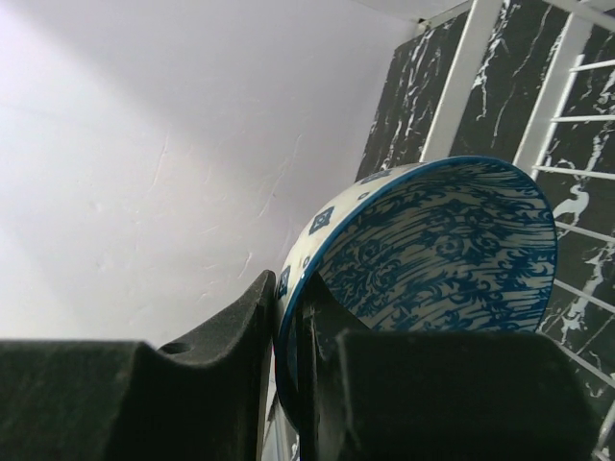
Which one is closer to the lens, point (324, 48) or point (2, 325), in this image?
a. point (2, 325) b. point (324, 48)
=> b
Which lies at a shorter distance from the camera: point (168, 19) or point (600, 360)?
a. point (168, 19) b. point (600, 360)
=> b
Estimate depth: point (378, 61).
a. 0.419 meters b. 0.615 meters
=> b
What's the distance from my viewpoint to point (39, 185)?
a. 0.137 meters b. 0.226 meters c. 0.373 meters d. 0.616 meters
=> d
I want to know how far point (600, 360) is from point (39, 185).
a. 4.194 meters b. 1.323 meters c. 2.356 meters d. 0.743 meters
=> d
Point (186, 115) to point (378, 61), how far?
a. 0.480 meters b. 0.323 meters
=> b
Estimate depth: point (186, 115).
a. 0.608 meters b. 0.296 meters c. 0.206 meters d. 0.424 meters
=> a
